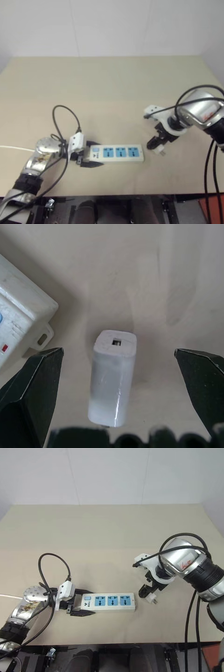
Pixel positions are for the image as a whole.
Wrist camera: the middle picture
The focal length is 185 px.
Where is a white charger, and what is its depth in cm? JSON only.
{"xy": [112, 378], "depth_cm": 9.3}
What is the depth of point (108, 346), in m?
0.097
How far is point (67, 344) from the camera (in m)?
0.124
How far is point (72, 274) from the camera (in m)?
0.108
